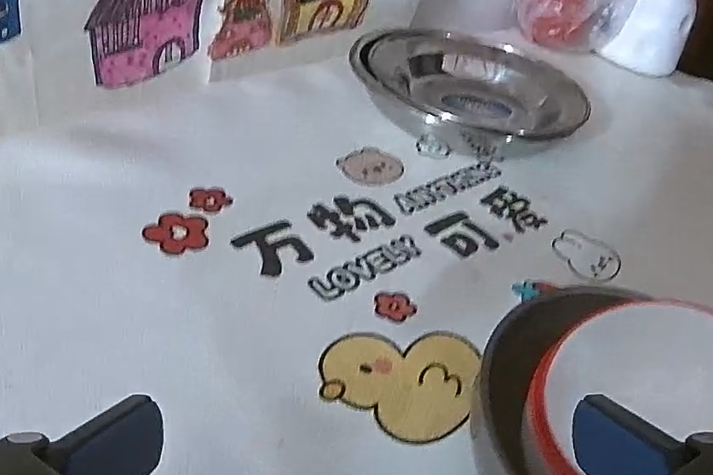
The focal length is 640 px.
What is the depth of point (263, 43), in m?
0.415
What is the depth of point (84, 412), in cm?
20.6
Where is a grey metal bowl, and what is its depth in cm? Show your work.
Position in the image: (490, 100)
Edges: (354, 71), (586, 121)
Size in the image = sqrt((586 - 354)^2 + (121 - 71)^2) = 237 px
Real size ≈ 15.4 cm
Depth = focal length * real size / size in the image = 640 * 15.4 / 237 = 41.6 cm
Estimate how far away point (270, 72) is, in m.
0.429
